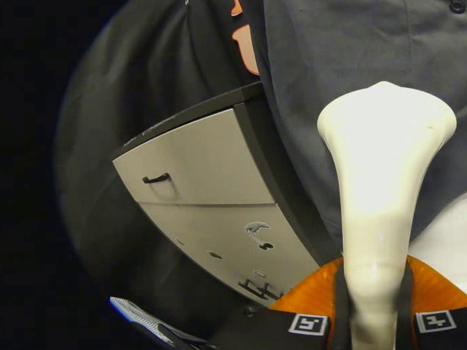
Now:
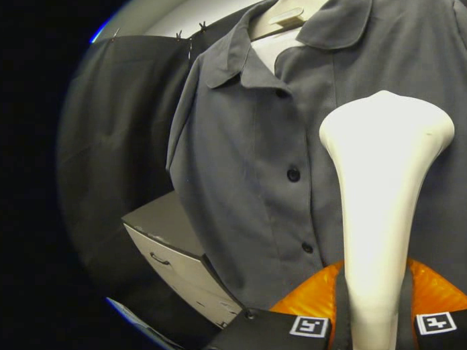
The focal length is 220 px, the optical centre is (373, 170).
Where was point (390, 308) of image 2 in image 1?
moved
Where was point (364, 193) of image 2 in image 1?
moved
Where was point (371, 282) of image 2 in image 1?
moved
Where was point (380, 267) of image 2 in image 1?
moved
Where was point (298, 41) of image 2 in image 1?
out of view
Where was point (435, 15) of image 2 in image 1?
out of view
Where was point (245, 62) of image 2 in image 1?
out of view
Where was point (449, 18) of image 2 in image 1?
out of view
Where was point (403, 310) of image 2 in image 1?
on the gripper
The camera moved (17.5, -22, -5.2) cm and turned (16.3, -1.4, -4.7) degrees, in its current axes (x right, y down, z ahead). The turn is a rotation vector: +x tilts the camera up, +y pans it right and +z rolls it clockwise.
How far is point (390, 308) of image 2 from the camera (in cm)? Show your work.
Same point in image 1: it moved, so can't triangulate
Depth: about 9.1 cm
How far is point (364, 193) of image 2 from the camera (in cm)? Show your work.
Same point in image 1: it moved, so can't triangulate
Depth: about 11.7 cm
